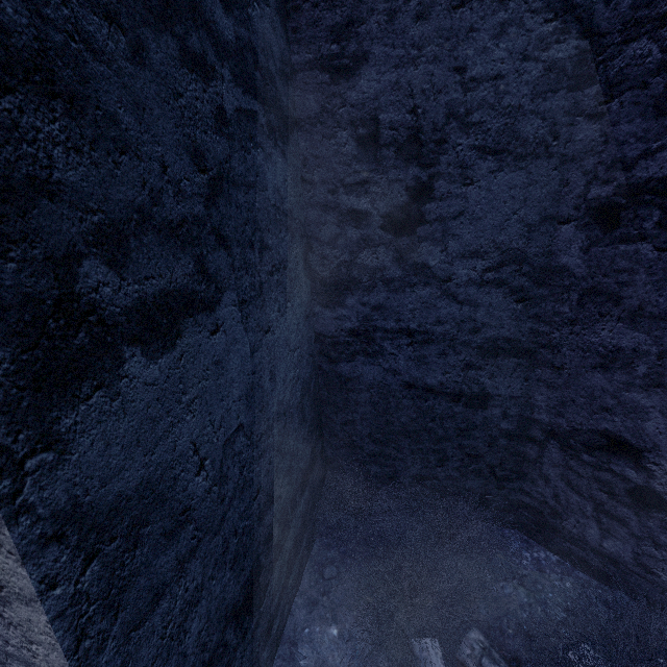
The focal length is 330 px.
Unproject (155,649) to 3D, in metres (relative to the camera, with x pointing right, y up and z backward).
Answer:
(-0.66, -1.17, -1.24)

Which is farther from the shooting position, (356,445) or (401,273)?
(356,445)

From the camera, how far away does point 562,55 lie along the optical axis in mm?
2113

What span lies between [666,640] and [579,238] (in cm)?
267

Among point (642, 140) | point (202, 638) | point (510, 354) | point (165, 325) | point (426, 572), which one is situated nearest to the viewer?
point (165, 325)

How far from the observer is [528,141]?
2.29 metres

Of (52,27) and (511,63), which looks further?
(511,63)

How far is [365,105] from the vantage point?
246 centimetres

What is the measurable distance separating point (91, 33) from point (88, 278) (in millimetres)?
715

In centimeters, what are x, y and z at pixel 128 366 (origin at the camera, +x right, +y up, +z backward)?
(-68, -11, -111)

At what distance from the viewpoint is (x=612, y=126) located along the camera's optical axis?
2061 mm

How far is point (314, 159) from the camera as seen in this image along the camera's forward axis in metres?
2.67

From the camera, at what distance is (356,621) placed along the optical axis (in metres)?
2.32

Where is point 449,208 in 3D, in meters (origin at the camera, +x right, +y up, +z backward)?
(0.88, 0.95, -2.53)

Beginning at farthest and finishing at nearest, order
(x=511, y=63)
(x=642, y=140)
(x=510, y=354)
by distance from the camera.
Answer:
(x=510, y=354) > (x=511, y=63) > (x=642, y=140)

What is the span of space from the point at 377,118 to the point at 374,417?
253cm

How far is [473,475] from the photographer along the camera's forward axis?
3.16 m

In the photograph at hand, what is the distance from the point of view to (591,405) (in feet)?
8.07

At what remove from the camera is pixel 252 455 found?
6.41ft

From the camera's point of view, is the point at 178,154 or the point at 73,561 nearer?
the point at 73,561

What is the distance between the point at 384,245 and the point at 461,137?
0.91 metres

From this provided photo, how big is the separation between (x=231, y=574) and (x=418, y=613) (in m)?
1.52

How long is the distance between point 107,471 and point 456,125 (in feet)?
9.20
